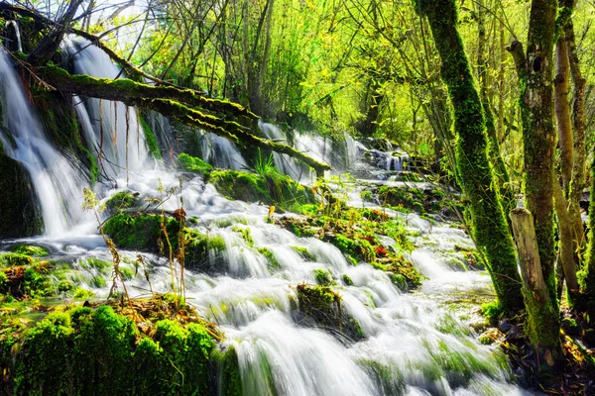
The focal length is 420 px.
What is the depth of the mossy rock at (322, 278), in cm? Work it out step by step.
Edge pixels: (314, 277), (333, 277)
Actual span ≈ 23.8 cm
Span in pixels = 333 − 314 = 19 px
Distance = focal length × actual span ÷ span in pixels = 420 × 23.8 ÷ 19 = 526.1 cm
